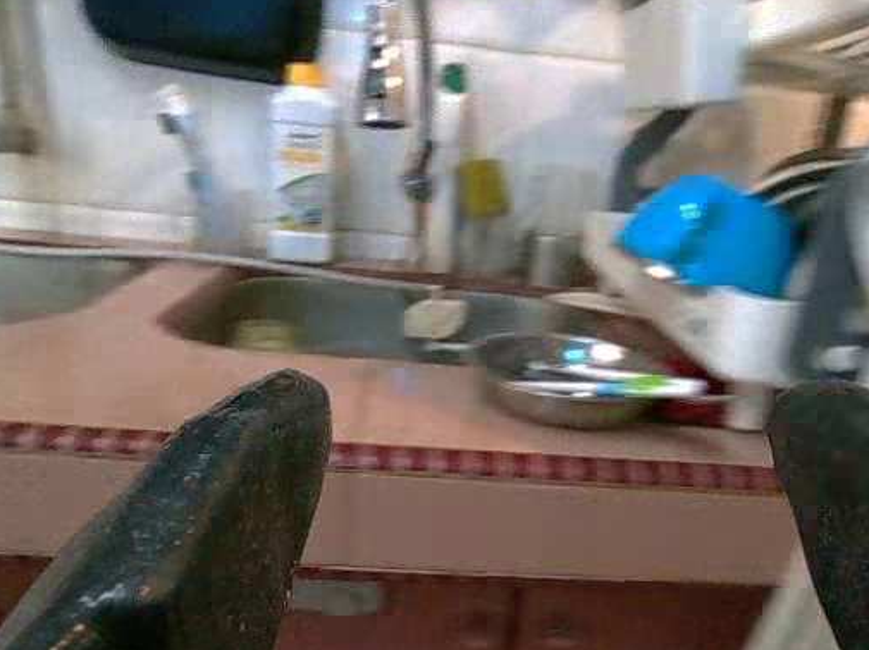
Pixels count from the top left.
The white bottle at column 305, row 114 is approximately 7 cm in width.
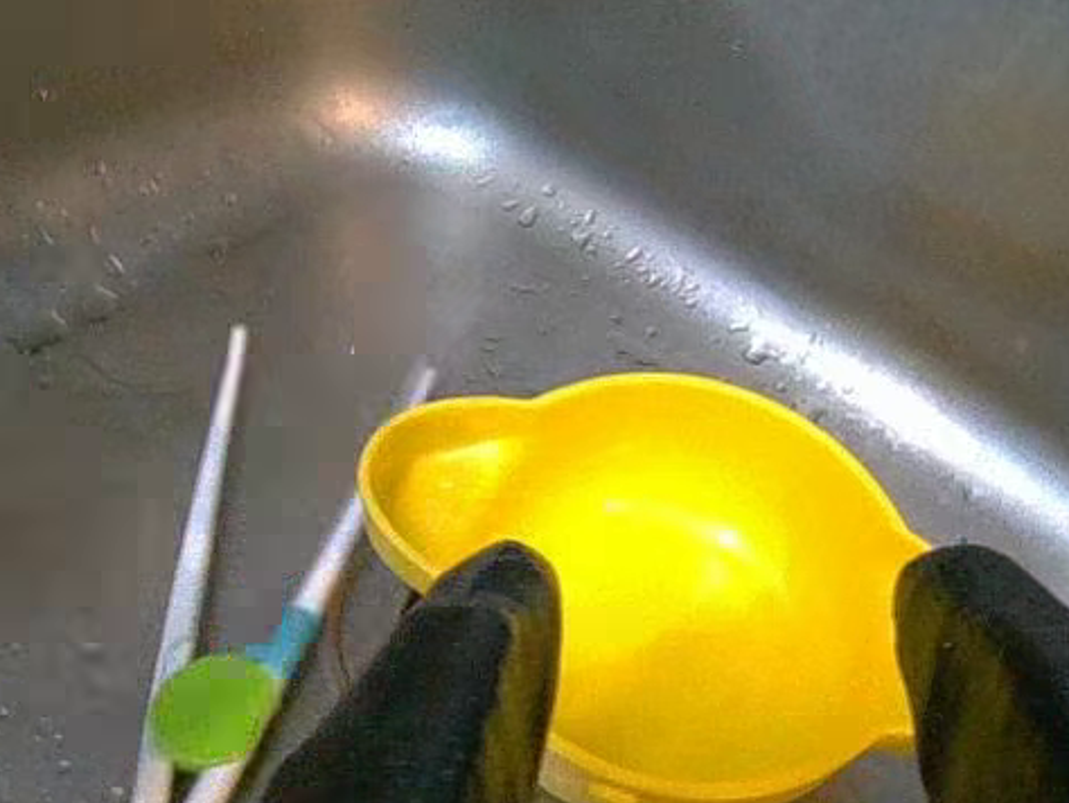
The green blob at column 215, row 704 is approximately 2 cm in width.
